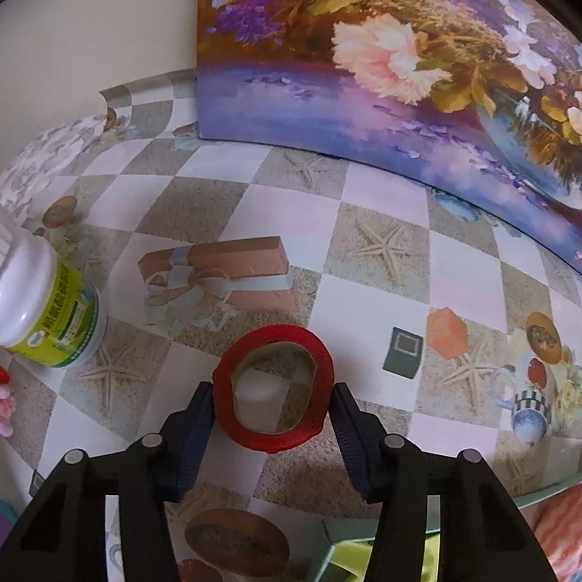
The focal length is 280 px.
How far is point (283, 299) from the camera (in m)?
0.147
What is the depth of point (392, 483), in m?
0.061
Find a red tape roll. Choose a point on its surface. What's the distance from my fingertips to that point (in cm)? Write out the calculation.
Where the fingertips would meet: pixel (271, 391), depth ≈ 12.9 cm
Red tape roll: pixel (233, 362), depth ≈ 11.9 cm
Ahead = object depth − fingertip depth = 11.9 − 12.9 = -1.0 cm
Right of the fingertips ≈ -1.7 cm
Down from the fingertips ≈ -1.6 cm
Distance = √(ahead² + right² + down²) = √((-1.0)² + (-1.7)² + (-1.6)²) = 2.5 cm
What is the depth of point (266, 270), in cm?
15.5
